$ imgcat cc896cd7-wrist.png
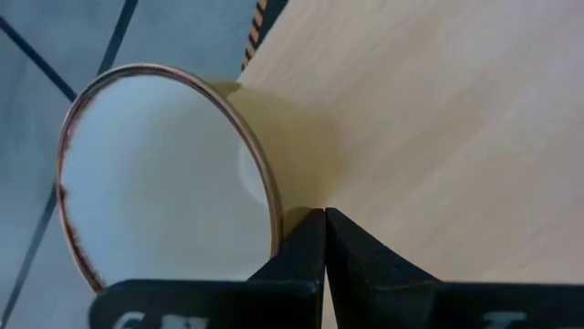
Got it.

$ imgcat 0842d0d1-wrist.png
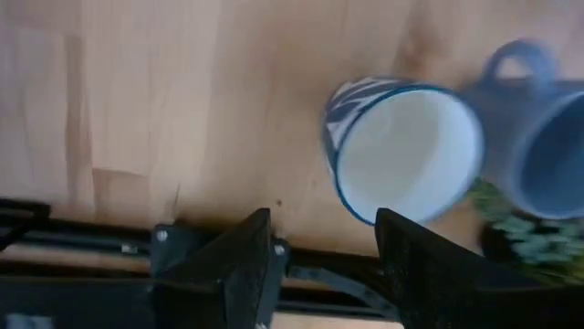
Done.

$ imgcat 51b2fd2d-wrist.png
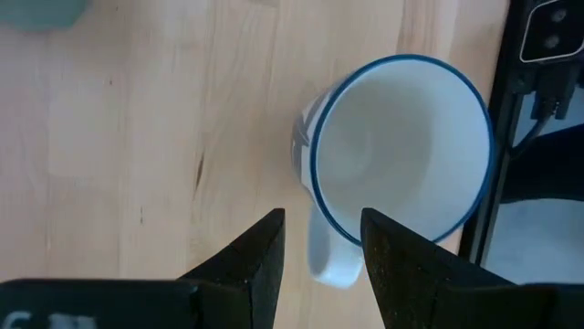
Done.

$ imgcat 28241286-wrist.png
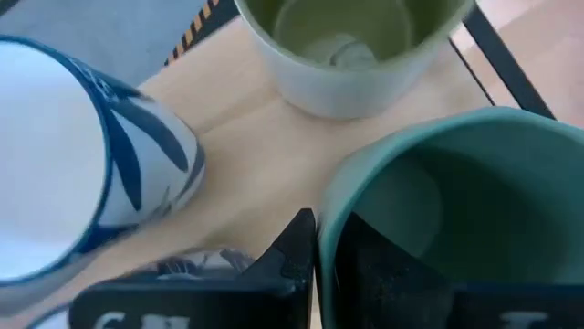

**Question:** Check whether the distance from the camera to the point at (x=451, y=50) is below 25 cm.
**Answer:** Yes

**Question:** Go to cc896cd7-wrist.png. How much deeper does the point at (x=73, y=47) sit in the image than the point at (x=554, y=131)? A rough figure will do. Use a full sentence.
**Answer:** From the viewpoint, the point at (x=73, y=47) is farther than the point at (x=554, y=131) by approximately 152 cm.

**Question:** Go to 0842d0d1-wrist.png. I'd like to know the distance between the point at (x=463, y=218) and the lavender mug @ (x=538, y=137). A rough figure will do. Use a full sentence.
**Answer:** The Euclidean distance from the point at (x=463, y=218) to the lavender mug @ (x=538, y=137) measures 15 cm.

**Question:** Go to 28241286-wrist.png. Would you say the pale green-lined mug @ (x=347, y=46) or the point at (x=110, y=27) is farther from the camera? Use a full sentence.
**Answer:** Of the pale green-lined mug @ (x=347, y=46) and the point at (x=110, y=27), the one sitting further away is the point at (x=110, y=27).

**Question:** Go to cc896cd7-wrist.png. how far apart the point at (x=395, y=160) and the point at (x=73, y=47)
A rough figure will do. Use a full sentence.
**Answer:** The real-world distance between the point at (x=395, y=160) and the point at (x=73, y=47) is approximately 212 cm.

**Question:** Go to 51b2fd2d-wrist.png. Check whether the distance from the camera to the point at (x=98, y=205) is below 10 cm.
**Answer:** No

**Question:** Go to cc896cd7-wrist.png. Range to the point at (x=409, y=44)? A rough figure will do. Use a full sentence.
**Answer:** Seen from the camera, the point at (x=409, y=44) lies at a depth of 17 cm.

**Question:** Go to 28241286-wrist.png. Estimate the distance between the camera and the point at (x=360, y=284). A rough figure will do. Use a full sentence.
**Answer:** Looking through the camera, the point at (x=360, y=284) is about 7 cm away.

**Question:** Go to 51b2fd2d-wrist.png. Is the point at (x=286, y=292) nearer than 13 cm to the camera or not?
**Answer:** No

